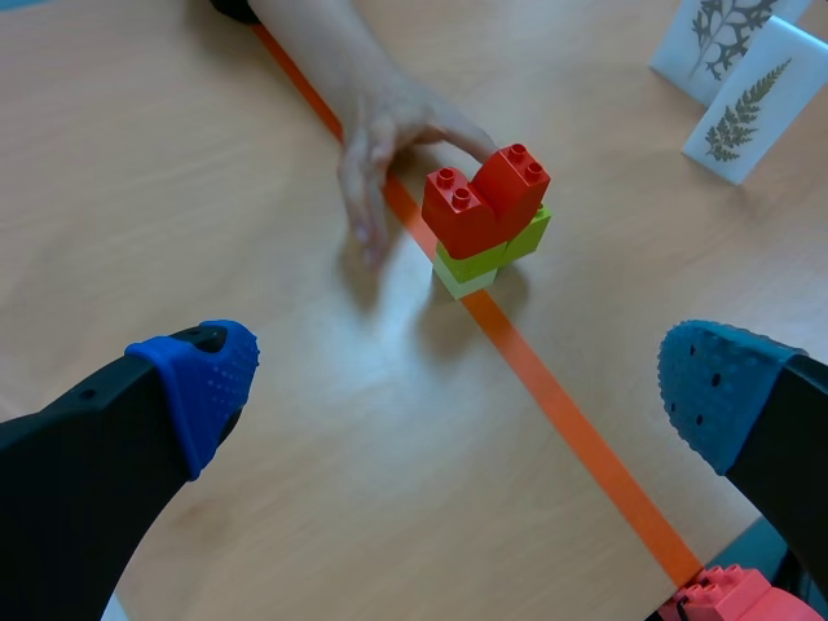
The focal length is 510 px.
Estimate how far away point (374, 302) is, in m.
0.347
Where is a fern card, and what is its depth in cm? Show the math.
Position in the image: (783, 70)
Opposite edges: (729, 80), (790, 121)
Span in the image = √((790 - 729)² + (121 - 80)²) = 73 px
Physical span ≈ 5.4 cm
Distance = focal length · physical span / span in the image = 510 · 5.4 / 73 = 37.7 cm
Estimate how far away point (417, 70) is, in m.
0.473
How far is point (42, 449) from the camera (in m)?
0.063
